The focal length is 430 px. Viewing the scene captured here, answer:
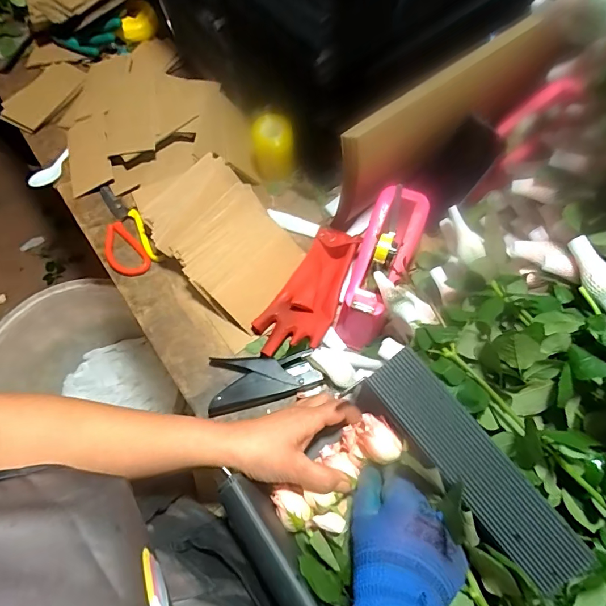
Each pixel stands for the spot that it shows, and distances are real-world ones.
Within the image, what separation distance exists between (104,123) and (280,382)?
547mm

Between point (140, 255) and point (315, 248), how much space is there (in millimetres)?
272

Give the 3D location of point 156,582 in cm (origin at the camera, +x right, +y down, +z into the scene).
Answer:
(-8.0, 15.4, 23.4)

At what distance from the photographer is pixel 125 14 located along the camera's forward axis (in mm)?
779

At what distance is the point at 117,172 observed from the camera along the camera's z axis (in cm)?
69.9

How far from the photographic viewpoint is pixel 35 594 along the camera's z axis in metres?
0.184

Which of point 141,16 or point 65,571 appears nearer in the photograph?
point 65,571

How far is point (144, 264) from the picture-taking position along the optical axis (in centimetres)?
65.1

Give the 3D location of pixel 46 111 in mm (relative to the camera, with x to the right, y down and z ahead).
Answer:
(-462, -345, 768)

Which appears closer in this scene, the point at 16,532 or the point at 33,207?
the point at 16,532

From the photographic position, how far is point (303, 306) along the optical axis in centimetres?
59.1

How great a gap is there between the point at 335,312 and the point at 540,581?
358 millimetres

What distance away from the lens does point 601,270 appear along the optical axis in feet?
1.410

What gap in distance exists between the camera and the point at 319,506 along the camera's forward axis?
0.416 metres

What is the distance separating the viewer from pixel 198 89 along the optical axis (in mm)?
708

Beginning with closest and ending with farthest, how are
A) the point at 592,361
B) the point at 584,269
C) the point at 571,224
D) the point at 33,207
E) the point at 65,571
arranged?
the point at 65,571
the point at 592,361
the point at 584,269
the point at 571,224
the point at 33,207

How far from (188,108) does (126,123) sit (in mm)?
111

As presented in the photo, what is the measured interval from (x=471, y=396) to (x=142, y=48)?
828 mm

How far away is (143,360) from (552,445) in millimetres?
1240

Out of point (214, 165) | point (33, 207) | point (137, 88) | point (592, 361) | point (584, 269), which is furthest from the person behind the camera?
point (33, 207)

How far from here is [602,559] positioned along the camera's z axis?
1.296 feet

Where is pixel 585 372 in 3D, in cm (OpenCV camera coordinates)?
(26.6, 6.5, 40.0)

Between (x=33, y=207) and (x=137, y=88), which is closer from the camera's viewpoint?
(x=137, y=88)
